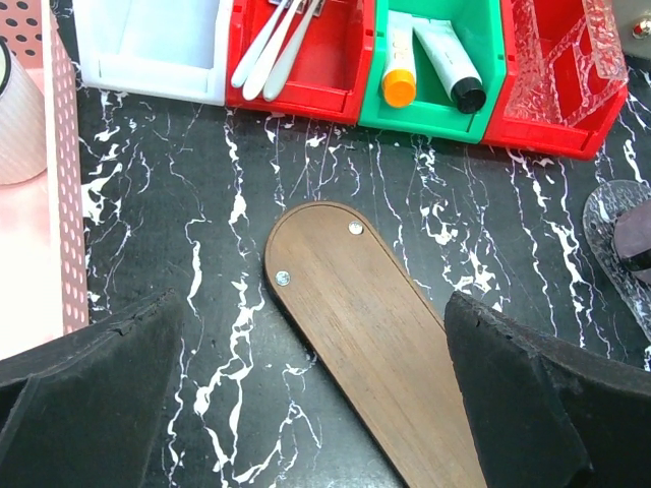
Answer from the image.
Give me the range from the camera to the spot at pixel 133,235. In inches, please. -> 14
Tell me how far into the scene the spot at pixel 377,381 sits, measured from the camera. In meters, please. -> 0.34
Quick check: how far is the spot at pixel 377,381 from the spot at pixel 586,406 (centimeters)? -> 28
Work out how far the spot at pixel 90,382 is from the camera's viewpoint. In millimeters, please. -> 88
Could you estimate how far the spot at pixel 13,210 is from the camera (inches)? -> 14
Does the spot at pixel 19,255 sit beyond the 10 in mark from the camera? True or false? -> True
